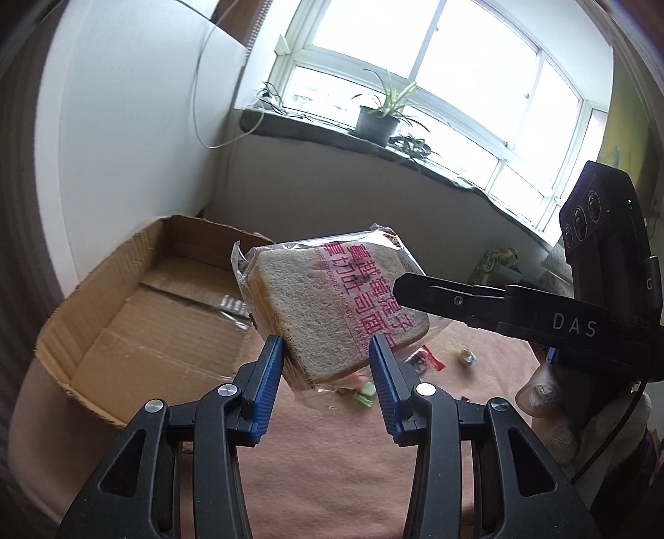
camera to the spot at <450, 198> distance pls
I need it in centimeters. I'd estimate 82.2 cm.
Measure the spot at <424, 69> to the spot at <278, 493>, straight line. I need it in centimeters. Best guess: 185.6 cm.
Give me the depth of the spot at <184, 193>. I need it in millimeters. Looks like 542 mm.
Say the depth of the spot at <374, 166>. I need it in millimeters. I'd say 750 mm.
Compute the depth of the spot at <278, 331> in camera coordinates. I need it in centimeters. About 11.9 cm from the camera.
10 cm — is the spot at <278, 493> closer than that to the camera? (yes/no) no
